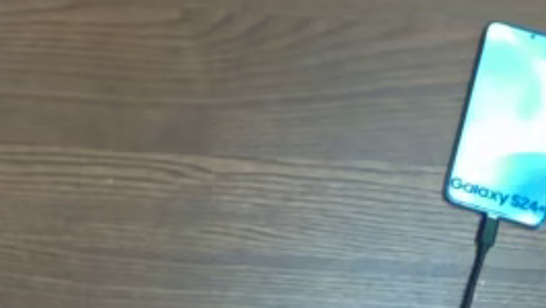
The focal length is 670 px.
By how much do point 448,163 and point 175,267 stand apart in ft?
0.69

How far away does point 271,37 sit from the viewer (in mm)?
529

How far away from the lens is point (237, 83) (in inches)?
20.26

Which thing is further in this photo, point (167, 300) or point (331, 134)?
point (331, 134)

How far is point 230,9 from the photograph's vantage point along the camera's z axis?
539mm

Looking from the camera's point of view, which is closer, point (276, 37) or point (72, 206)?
point (72, 206)

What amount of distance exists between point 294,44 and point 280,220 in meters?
0.14

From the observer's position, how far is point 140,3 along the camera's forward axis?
543 millimetres

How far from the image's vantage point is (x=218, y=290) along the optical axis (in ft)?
1.50

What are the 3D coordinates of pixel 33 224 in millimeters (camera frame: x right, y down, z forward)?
(-163, 49, 480)

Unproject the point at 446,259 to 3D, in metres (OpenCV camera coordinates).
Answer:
(0.123, 0.074, 0.460)

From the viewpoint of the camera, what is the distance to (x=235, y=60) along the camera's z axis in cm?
52.2

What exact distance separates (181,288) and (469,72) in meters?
0.27

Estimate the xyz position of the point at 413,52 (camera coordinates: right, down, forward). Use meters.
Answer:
(0.112, -0.080, 0.521)

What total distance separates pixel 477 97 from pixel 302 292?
197 mm

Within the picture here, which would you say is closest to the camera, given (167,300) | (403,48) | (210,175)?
(167,300)

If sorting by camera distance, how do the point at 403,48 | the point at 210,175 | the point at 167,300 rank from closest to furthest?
the point at 167,300, the point at 210,175, the point at 403,48

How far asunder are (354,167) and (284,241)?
75mm

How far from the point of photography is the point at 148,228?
47.5 centimetres

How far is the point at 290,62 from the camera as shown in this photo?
0.52 m

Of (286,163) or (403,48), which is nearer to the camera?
(286,163)

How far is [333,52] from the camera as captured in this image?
20.57 inches

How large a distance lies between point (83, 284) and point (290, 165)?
163 millimetres
